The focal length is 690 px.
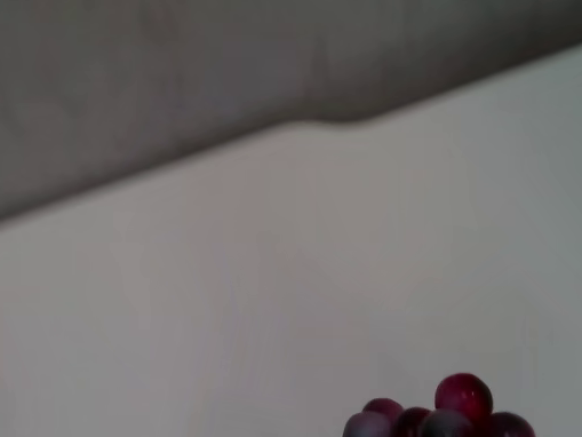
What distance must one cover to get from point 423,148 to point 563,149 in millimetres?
108

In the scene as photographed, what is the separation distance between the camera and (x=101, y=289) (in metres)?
0.537

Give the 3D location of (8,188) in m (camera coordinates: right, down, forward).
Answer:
(-0.236, -0.025, 0.587)

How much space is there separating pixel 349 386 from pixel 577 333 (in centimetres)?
15.3

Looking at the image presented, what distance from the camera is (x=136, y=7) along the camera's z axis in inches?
19.56

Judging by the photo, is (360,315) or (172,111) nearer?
(360,315)

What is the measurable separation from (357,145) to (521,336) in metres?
0.220

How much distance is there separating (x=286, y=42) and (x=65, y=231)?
0.787 feet

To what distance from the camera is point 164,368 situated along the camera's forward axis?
482 millimetres

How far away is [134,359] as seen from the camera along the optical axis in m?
0.491

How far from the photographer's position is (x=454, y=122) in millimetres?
604

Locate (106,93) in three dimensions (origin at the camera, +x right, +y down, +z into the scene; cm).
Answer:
(-14.2, -9.6, 53.9)

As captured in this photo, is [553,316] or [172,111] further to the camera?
[172,111]

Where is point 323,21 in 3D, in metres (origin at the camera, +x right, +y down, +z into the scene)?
(0.026, -0.159, 0.566)

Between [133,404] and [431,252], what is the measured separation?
23.8 cm

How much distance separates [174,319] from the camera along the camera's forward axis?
508 millimetres

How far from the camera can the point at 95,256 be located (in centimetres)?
55.9

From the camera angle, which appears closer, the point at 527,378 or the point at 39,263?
the point at 527,378

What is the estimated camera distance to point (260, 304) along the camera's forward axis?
50.7cm

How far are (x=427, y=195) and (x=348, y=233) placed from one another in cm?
7.2

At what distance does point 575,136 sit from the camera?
56.1 centimetres
